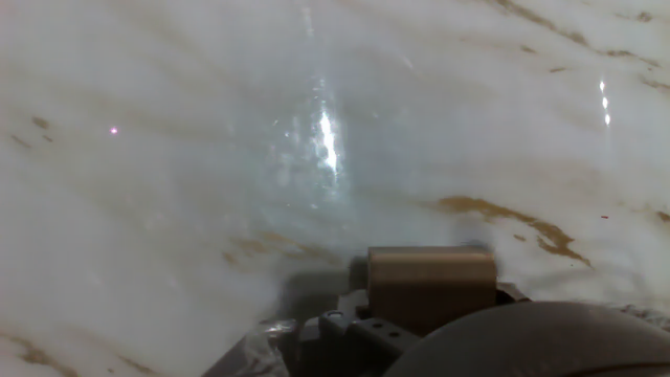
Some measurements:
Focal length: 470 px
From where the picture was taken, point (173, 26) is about 31 cm away.
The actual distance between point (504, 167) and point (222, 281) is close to 20 cm.
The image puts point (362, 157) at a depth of 31 cm.
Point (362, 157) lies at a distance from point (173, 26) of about 15 cm.
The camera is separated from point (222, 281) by 30 cm.
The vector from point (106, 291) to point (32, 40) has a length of 16 cm.
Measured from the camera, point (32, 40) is 30 cm away.
